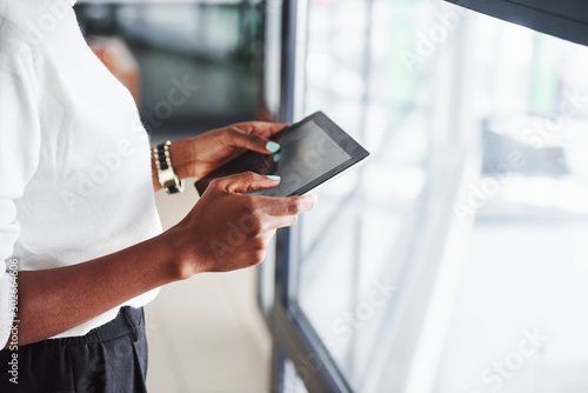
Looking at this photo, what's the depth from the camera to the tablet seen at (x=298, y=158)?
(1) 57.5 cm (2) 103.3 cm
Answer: (2)
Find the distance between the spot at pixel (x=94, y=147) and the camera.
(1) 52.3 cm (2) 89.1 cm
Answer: (2)
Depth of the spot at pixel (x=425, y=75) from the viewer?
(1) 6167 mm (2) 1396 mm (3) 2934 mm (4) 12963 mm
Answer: (2)
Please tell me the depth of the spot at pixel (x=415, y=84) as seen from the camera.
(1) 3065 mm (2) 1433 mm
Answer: (2)
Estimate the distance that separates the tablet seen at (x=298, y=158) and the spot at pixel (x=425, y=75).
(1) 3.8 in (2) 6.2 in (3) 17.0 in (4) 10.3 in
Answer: (3)
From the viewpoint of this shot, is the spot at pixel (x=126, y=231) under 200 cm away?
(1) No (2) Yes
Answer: (2)
